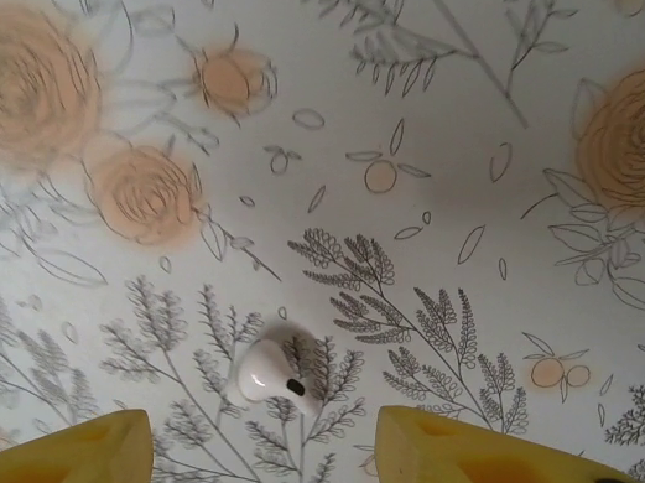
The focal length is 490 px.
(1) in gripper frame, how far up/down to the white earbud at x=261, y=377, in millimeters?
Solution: 21 millimeters down
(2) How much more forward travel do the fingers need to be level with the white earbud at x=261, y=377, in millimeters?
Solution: approx. 40 millimeters
